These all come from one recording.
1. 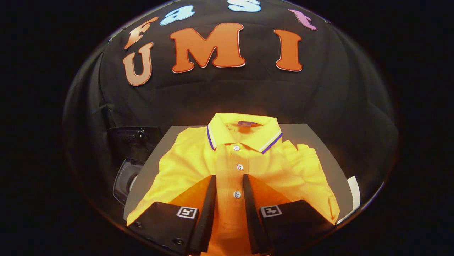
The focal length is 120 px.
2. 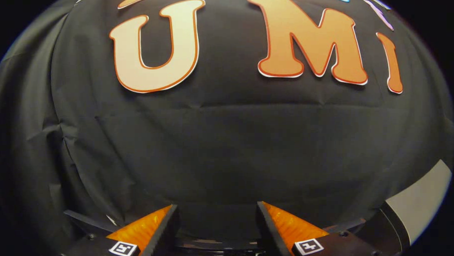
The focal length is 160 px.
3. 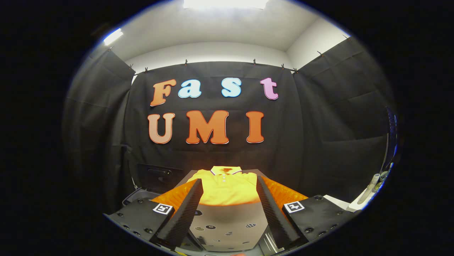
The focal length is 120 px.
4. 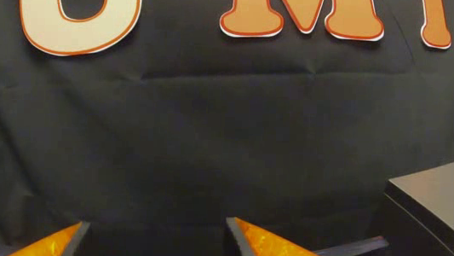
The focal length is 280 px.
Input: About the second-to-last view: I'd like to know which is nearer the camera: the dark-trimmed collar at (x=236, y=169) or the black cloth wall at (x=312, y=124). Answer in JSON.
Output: {"estimate": "dark-trimmed collar"}
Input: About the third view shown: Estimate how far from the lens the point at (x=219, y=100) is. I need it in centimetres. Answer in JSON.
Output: {"estimate_cm": 104.3}
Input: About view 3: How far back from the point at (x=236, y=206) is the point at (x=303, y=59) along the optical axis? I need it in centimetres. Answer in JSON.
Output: {"estimate_cm": 97.3}
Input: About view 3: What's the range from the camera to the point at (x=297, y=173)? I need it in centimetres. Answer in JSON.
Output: {"estimate_cm": 104.0}
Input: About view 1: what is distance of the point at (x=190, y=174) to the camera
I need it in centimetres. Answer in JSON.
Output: {"estimate_cm": 15.2}
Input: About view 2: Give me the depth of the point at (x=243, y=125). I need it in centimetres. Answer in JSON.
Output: {"estimate_cm": 45.3}
